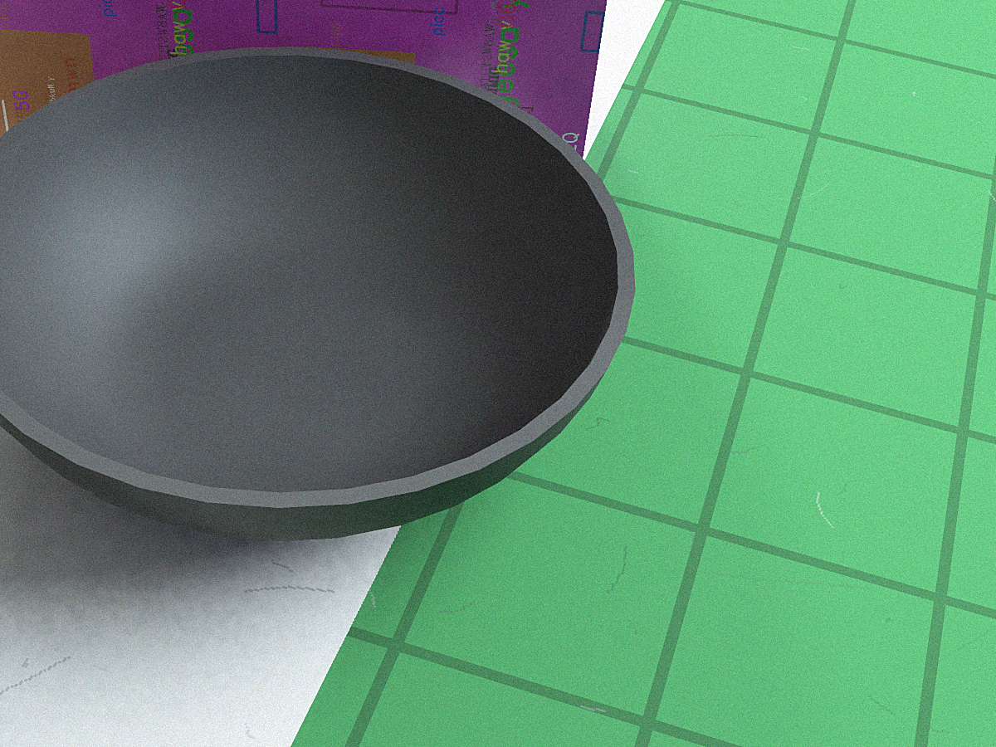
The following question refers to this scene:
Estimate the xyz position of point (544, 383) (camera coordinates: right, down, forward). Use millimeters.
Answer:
(8, 2, 289)

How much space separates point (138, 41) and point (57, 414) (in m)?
0.090

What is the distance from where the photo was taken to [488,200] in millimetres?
319

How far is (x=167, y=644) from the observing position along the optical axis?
26.2 cm

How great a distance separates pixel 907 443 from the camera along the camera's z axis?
30.9 cm

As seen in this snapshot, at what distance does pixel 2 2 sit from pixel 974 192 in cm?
21.6

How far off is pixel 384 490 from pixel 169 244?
0.100 m

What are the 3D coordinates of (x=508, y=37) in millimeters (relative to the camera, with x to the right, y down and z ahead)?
(2, -69, 330)

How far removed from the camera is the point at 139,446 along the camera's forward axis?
285mm

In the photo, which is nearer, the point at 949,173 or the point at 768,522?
the point at 768,522

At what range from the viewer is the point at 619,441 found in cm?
30.3

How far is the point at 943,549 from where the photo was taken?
0.954 feet

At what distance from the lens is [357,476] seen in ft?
0.936

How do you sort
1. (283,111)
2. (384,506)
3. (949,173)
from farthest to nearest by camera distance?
(949,173) → (283,111) → (384,506)

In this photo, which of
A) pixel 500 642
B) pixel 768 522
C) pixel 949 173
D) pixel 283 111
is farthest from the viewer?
pixel 949 173

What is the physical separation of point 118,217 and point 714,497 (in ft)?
0.417

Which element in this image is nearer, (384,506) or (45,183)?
(384,506)

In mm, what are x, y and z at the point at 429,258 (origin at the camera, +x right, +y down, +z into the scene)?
(-14, -23, 323)

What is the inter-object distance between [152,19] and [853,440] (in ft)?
0.534

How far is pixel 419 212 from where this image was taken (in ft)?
1.067

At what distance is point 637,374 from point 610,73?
103mm

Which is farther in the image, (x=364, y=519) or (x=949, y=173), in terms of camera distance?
(x=949, y=173)

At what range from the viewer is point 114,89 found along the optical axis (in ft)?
1.015
